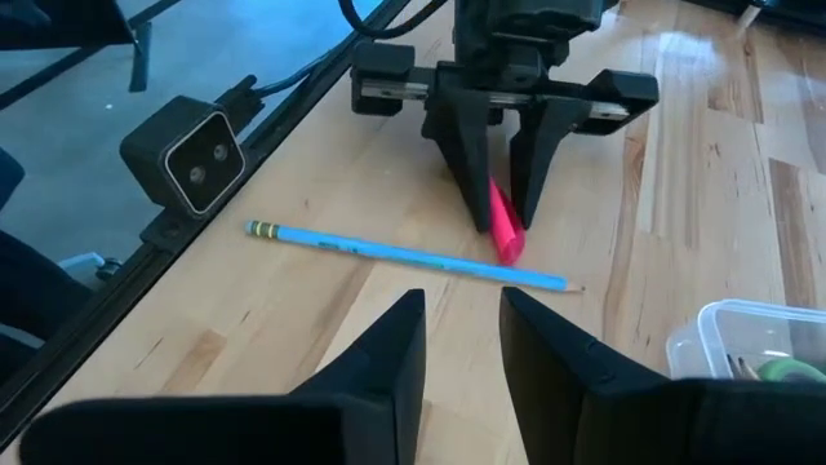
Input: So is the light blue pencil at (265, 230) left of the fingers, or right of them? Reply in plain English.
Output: With the gripper as reference, the light blue pencil at (265, 230) sits to the left.
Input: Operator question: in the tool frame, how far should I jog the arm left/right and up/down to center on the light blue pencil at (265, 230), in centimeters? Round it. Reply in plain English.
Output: The alignment correction needed for the light blue pencil at (265, 230) in the gripper frame is 10 cm left and 2 cm down.
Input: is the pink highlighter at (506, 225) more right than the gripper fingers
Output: Yes
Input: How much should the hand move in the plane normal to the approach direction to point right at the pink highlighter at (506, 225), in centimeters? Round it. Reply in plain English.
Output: To center the pink highlighter at (506, 225) on the tool axis, the gripper moves 4 cm right and 2 cm down.
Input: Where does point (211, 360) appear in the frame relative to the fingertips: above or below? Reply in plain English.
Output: Point (211, 360) appears below the fingertips in the frame.
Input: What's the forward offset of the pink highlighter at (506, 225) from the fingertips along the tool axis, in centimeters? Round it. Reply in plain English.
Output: The approach depth from the fingertips to the pink highlighter at (506, 225) is about 13 cm.
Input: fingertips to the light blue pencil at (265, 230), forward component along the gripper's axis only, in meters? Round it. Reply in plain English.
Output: The light blue pencil at (265, 230) lies ahead of the gripper tips, along the gripper axis, by 0.12 m.
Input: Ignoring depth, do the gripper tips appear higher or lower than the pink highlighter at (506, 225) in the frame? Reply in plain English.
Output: The gripper tips are lower in the frame.
